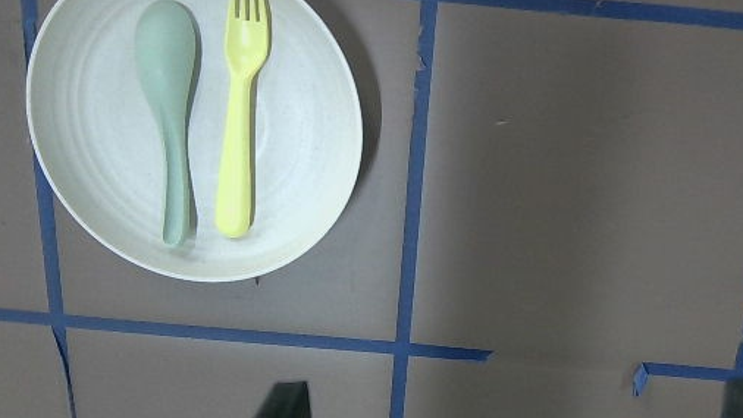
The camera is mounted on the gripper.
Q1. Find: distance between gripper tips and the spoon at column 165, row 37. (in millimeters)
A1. 354 millimeters

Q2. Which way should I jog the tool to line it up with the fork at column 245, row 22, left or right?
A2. left

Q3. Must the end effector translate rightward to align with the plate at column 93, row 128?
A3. no

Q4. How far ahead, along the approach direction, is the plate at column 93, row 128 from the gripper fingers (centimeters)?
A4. 28.6 centimeters

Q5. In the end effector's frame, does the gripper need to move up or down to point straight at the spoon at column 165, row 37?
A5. up

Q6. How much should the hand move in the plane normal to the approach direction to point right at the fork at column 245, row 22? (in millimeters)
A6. 147 millimeters to the left and 107 millimeters up

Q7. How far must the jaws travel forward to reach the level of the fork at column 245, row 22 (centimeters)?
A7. 26.8 centimeters

